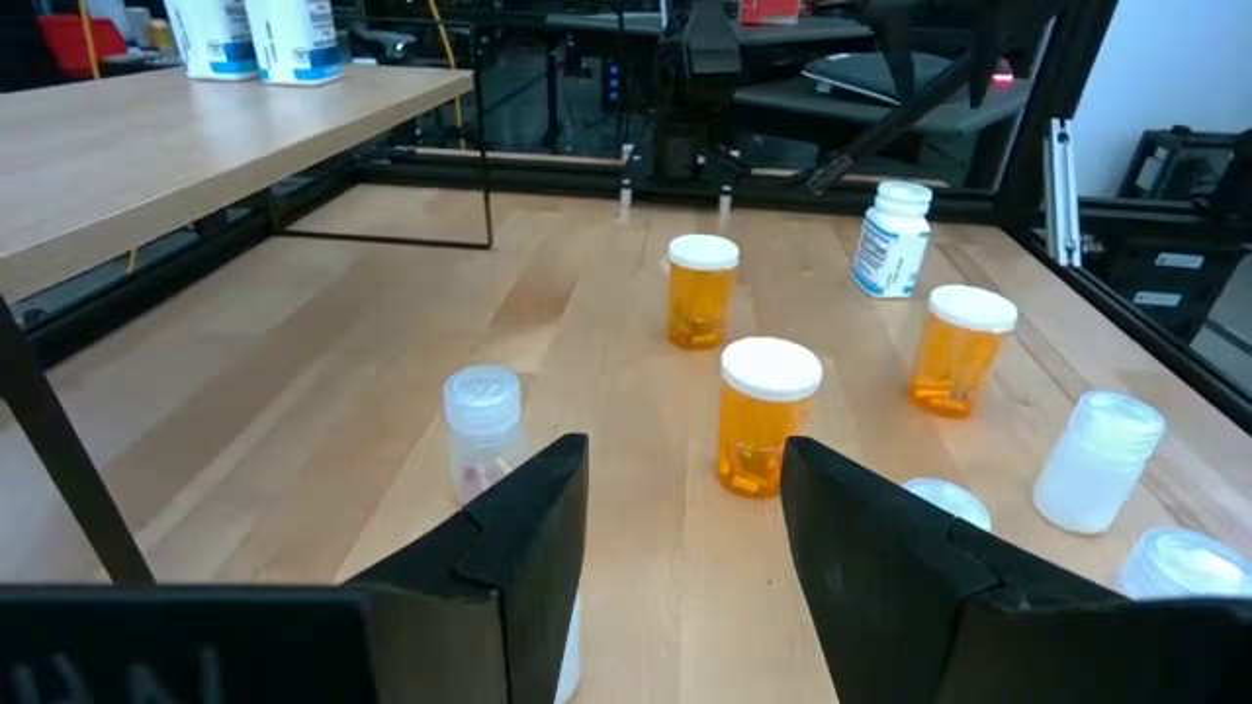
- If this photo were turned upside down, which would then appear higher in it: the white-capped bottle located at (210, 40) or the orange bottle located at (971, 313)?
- The orange bottle.
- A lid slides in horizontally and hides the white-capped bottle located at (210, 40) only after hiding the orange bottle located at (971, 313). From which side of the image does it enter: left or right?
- Right.
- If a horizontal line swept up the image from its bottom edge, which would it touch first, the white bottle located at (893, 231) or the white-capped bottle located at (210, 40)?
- The white bottle.
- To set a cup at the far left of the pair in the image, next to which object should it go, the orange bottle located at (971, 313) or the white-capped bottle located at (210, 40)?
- The white-capped bottle.
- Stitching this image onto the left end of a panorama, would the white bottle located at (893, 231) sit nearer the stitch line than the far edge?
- Yes.
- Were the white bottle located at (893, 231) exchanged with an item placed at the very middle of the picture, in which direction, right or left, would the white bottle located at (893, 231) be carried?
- Left.
